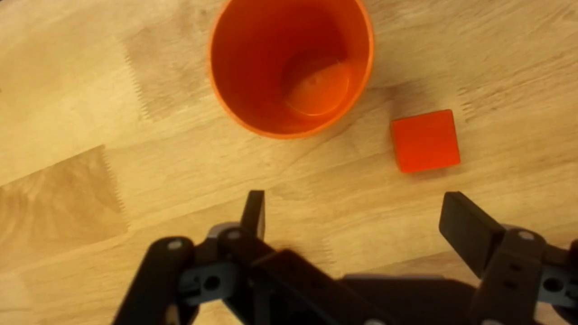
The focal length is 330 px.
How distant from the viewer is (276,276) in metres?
0.087

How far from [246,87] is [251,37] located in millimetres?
27

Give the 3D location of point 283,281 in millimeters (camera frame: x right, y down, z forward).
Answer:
(-2, 30, 85)

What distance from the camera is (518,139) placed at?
206 millimetres

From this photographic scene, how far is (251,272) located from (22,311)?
339 millimetres

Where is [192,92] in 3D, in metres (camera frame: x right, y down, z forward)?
(-0.074, -0.054, 0.251)

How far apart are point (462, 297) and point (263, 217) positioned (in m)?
0.082

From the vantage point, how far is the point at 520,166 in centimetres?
20.7

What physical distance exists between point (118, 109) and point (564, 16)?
0.311 metres

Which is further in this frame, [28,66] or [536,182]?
[28,66]

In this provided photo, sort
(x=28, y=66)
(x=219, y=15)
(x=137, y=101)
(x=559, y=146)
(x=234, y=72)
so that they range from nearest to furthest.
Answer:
(x=219, y=15) < (x=234, y=72) < (x=559, y=146) < (x=137, y=101) < (x=28, y=66)

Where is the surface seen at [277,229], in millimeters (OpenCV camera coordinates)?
(-9, 49, 246)

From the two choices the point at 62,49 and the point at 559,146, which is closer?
the point at 559,146

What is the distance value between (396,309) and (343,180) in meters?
0.151

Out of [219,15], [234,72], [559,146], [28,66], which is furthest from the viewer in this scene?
[28,66]

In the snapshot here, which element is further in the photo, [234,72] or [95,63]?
[95,63]

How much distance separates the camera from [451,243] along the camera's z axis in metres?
0.150

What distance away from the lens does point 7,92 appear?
0.290 m

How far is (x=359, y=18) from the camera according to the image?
0.147m

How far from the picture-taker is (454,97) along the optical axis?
0.693 feet

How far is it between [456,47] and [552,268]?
0.483 ft

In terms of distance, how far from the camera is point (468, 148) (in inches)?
8.36

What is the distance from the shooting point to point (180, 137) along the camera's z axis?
0.843ft
